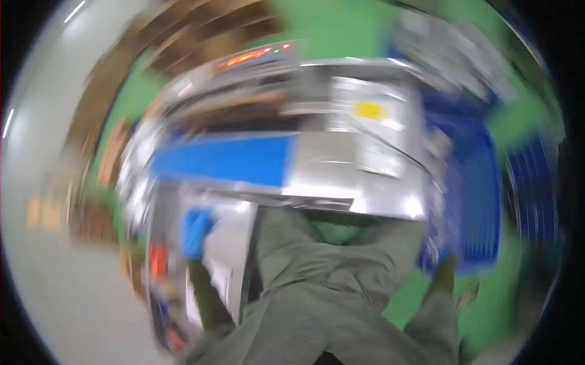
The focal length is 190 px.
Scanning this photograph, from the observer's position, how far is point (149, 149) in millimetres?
728

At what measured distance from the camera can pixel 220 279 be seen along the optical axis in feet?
1.885

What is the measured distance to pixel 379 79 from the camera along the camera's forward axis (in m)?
0.499

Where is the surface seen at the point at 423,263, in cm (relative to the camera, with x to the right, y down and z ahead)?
(45.4, 25.2, 45.1)

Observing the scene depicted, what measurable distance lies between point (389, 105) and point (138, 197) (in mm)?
1158

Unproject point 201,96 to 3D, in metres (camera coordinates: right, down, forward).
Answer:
(-0.242, -0.261, 0.459)

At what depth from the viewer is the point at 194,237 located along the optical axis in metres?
0.374

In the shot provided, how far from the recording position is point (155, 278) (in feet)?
2.089

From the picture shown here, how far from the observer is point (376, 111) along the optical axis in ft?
1.674

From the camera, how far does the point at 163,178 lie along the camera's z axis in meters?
0.705

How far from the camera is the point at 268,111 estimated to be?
0.445 m

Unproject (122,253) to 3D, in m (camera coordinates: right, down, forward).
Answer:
(-1.879, 0.775, 1.447)

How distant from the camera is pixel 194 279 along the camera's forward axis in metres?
0.362

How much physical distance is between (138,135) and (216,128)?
567 millimetres

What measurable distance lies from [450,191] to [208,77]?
111.9cm
